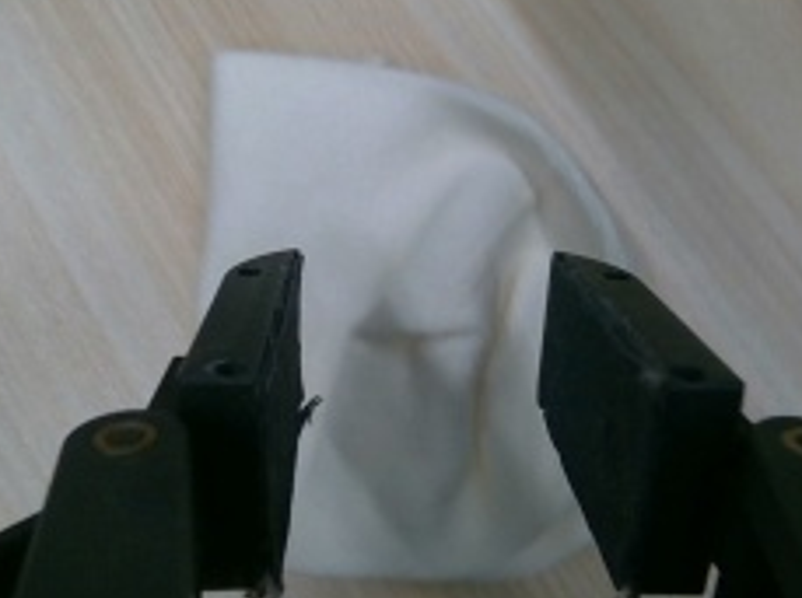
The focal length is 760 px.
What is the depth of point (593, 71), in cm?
14.2
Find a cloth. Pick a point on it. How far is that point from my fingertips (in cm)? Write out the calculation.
Where the fingertips would meet: at (408, 313), depth ≈ 11.2 cm
Cloth: at (383, 173), depth ≈ 13.6 cm
Ahead = object depth - fingertip depth = 13.6 - 11.2 = 2.4 cm
Right of the fingertips ≈ -0.3 cm
Down from the fingertips ≈ -2.3 cm
Distance = sqrt(ahead^2 + right^2 + down^2) = sqrt(2.4^2 + (-0.3)^2 + (-2.3)^2) = 3.3 cm
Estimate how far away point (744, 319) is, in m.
0.137
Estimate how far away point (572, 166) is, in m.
0.138
